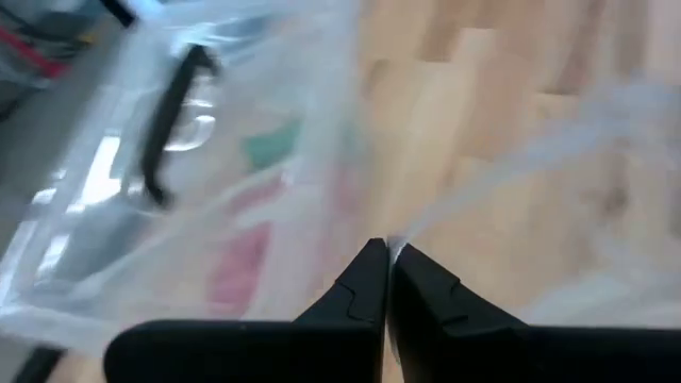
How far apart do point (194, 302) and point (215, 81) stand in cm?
30.2

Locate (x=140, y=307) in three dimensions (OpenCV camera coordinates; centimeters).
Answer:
(-21.0, 11.7, 35.3)

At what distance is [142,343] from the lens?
1.41 inches

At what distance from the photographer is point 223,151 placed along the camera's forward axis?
416 mm

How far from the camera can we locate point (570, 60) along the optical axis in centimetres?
33.6

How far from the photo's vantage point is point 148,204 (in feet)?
1.351

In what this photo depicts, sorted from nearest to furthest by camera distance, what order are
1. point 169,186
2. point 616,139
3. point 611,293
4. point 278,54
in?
point 611,293 < point 616,139 < point 169,186 < point 278,54

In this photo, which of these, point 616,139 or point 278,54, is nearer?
point 616,139

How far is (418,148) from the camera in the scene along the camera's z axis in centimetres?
34.3

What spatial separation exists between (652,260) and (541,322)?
92 millimetres

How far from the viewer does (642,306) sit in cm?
23.8

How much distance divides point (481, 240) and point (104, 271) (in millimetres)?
401

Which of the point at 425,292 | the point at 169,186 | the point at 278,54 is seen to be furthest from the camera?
the point at 278,54

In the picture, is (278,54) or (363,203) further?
(278,54)

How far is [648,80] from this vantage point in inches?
11.97

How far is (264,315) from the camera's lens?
312mm

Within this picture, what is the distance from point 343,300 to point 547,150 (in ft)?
1.001

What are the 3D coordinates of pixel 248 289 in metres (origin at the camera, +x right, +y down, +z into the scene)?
(-0.091, 0.091, 0.329)

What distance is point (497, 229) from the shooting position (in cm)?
28.9

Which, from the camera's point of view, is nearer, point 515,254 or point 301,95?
point 515,254

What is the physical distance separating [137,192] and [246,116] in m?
0.163

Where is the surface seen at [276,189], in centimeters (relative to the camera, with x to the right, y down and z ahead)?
(-7.2, -0.6, 37.0)

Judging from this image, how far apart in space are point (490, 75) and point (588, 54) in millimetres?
91
